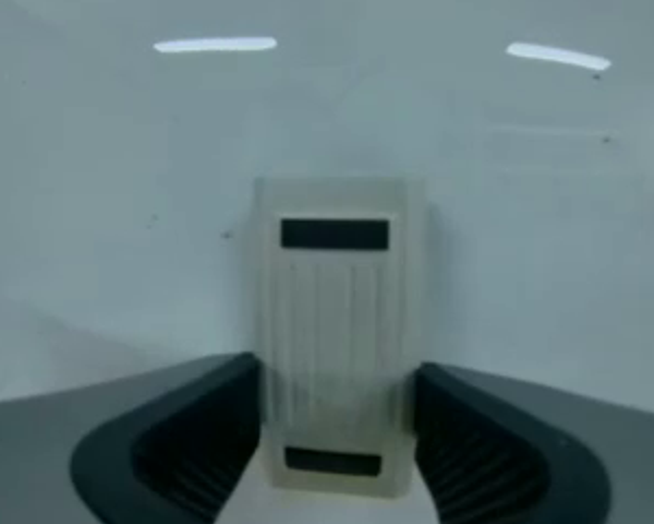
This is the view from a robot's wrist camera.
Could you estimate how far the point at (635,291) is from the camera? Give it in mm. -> About 115mm
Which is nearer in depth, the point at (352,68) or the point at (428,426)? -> The point at (428,426)
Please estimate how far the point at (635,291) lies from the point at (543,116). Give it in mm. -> About 89mm
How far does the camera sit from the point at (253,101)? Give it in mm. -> About 123mm
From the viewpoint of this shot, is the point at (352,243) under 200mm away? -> Yes
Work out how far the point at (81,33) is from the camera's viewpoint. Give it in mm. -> About 130mm
